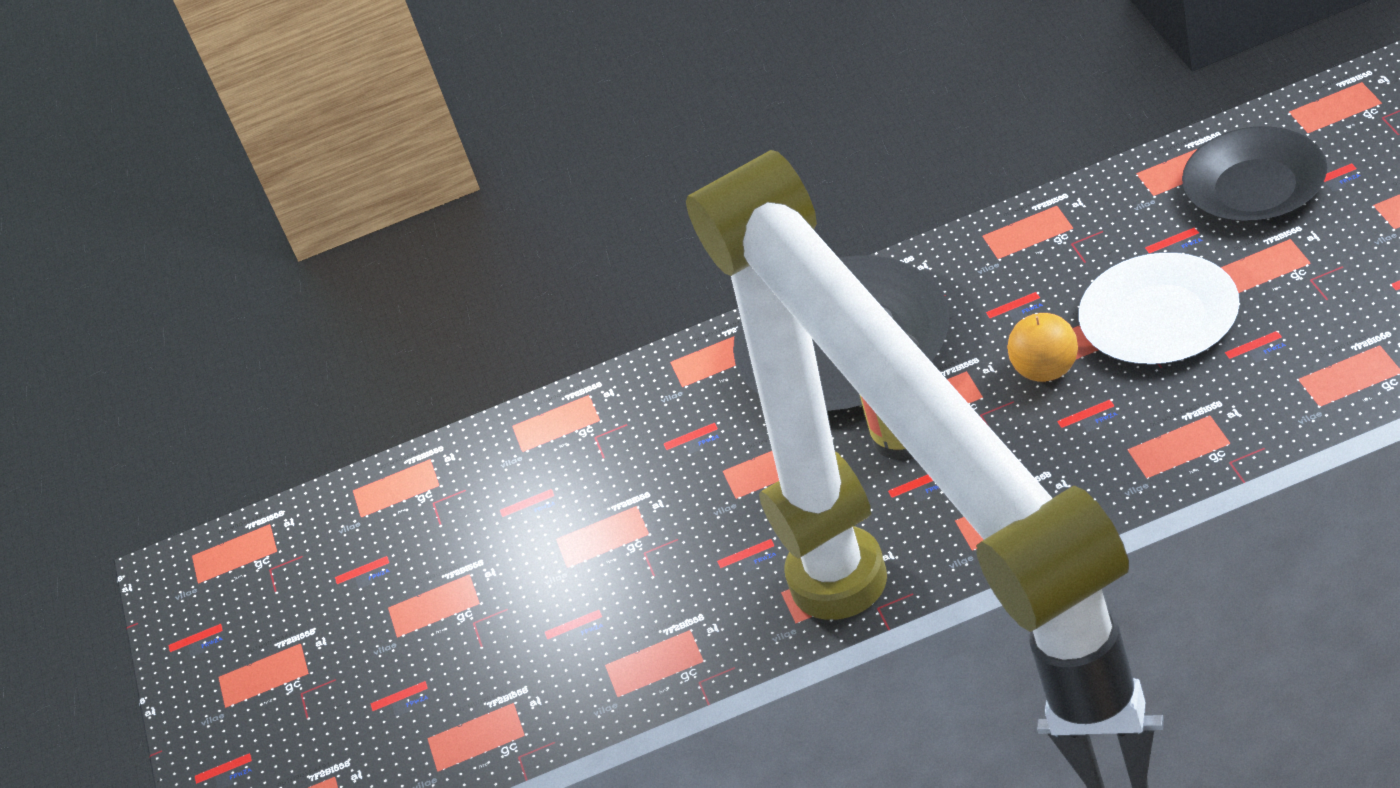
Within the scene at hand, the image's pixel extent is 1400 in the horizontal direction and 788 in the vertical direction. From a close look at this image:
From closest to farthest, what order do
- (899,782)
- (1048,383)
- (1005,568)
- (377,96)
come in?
(1005,568)
(899,782)
(1048,383)
(377,96)

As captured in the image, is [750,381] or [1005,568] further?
[750,381]

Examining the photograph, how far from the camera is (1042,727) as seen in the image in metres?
1.697

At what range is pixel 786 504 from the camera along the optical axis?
209.3cm

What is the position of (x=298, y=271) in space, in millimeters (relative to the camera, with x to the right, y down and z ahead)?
(-691, -211, 4112)

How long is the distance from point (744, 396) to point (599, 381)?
16.4cm

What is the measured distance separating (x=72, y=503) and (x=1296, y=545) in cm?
244.4

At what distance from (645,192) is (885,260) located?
63.25 inches

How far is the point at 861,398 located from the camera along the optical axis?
89.26 inches

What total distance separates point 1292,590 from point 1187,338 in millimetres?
449

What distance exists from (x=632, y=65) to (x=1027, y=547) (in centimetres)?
285.3

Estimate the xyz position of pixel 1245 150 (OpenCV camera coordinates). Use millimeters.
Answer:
(565, -252, 2474)

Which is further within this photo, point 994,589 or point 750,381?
point 750,381

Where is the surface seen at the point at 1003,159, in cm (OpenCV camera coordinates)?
(49.3, -38.1, 387.8)

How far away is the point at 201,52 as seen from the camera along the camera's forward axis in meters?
3.814

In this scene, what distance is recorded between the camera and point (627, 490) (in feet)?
7.725

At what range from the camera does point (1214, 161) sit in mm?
2471

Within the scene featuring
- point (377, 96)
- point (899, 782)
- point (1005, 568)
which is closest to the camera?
point (1005, 568)

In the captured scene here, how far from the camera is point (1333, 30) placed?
390.8cm

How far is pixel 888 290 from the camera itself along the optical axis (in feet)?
8.050

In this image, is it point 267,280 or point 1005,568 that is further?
point 267,280

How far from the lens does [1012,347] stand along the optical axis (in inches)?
90.57

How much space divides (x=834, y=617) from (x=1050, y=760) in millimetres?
284
